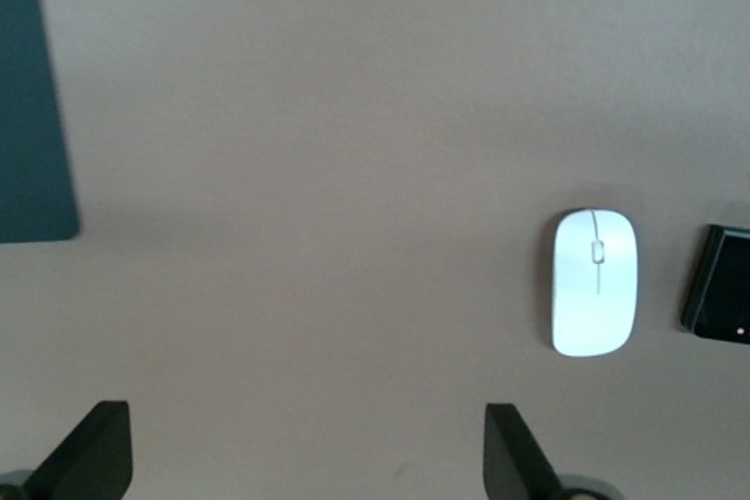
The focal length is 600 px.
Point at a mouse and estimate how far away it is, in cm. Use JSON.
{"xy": [593, 281], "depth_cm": 41.4}
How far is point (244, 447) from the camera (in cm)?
47.3
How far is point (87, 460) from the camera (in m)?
0.126
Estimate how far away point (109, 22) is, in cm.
39.7
